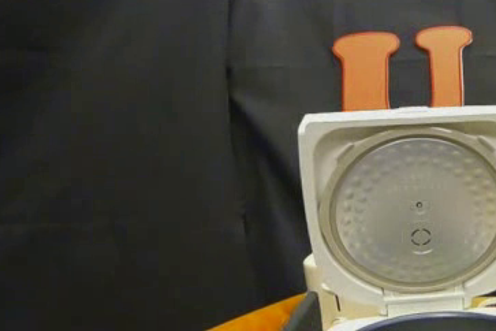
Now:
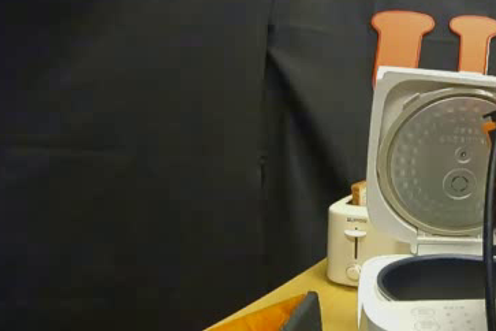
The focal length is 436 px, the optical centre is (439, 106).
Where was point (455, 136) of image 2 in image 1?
[406, 185]
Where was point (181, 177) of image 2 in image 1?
[160, 236]
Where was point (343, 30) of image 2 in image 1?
[305, 63]
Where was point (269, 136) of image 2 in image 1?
[248, 181]
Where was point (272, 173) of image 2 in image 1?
[257, 219]
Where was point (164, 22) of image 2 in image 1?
[114, 80]
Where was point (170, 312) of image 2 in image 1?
out of view
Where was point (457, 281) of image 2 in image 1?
out of view
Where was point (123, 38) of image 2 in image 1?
[75, 104]
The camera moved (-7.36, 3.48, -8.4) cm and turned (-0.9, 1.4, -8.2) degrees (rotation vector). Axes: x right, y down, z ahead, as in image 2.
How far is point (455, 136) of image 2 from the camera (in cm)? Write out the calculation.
Same point in image 1: (406, 185)
Lens distortion: too large to triangulate
Depth ≈ 50.9 cm
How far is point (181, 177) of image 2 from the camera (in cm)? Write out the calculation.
Same point in image 1: (160, 236)
Lens distortion: too large to triangulate
Depth ≈ 78.4 cm
